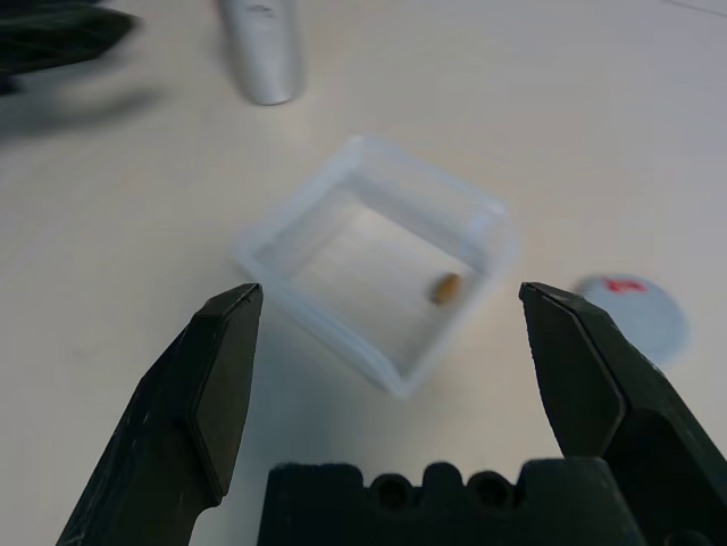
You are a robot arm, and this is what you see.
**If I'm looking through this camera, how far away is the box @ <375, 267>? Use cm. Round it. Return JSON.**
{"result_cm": 26}

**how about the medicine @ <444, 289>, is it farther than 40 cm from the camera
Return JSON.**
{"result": false}

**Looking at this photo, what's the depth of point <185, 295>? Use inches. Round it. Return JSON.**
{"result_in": 10}

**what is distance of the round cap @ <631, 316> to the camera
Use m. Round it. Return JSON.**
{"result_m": 0.23}

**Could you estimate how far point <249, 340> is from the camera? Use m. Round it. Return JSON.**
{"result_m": 0.11}

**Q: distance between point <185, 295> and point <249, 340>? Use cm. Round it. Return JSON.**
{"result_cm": 16}

